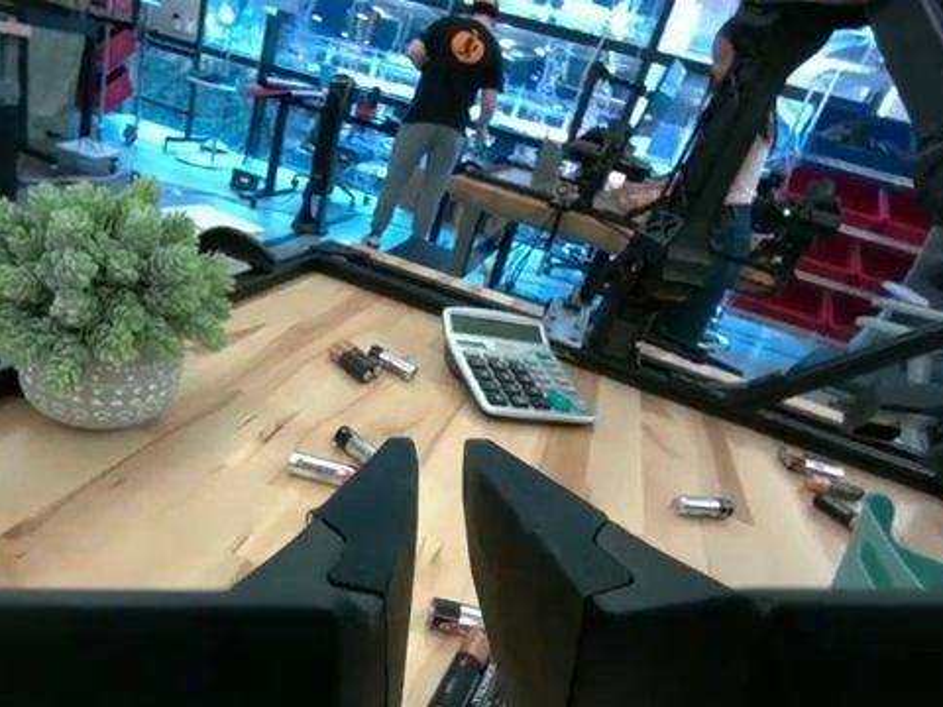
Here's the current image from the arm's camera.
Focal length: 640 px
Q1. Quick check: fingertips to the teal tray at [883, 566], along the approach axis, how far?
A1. Around 19 centimetres forward.

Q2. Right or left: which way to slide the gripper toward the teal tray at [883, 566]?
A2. The teal tray at [883, 566]? right.

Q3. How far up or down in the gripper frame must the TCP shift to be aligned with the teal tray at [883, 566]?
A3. Around 17 centimetres down, I think.

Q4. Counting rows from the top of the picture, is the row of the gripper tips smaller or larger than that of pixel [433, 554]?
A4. The row number is smaller for the gripper tips.

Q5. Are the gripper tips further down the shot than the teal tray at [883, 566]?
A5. No.

